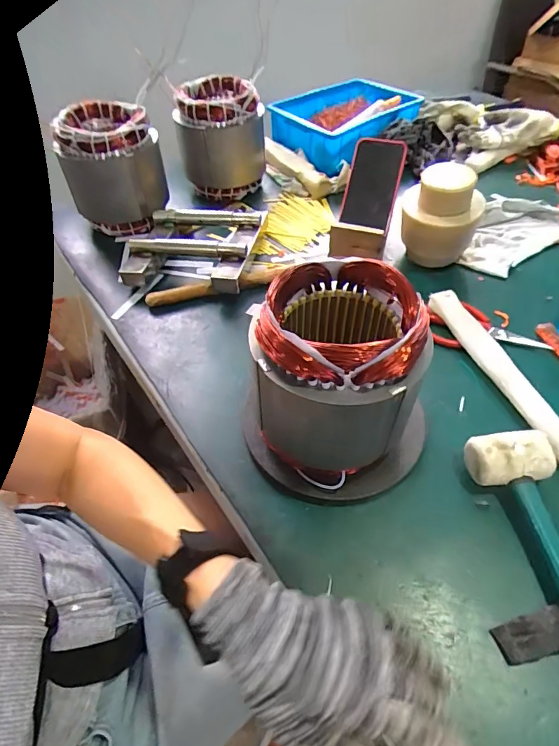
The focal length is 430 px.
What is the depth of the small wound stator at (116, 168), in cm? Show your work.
Edge pixels: (111, 101), (111, 236)
True size ≈ 21.8 cm
Size in the image = 236 - 101 = 135 px
Depth = focal length × true size / size in the image = 430 × 21.8 / 135 = 69.4 cm
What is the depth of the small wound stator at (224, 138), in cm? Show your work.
Edge pixels: (218, 75), (218, 201)
True size ≈ 22.4 cm
Size in the image = 201 - 75 = 126 px
Depth = focal length × true size / size in the image = 430 × 22.4 / 126 = 76.4 cm
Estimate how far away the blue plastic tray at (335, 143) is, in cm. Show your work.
Edge pixels: (276, 142), (423, 97)
True size ≈ 31.7 cm
Size in the image = √((423 - 276)² + (142 - 97)²) = 154 px
Depth = focal length × true size / size in the image = 430 × 31.7 / 154 = 88.5 cm
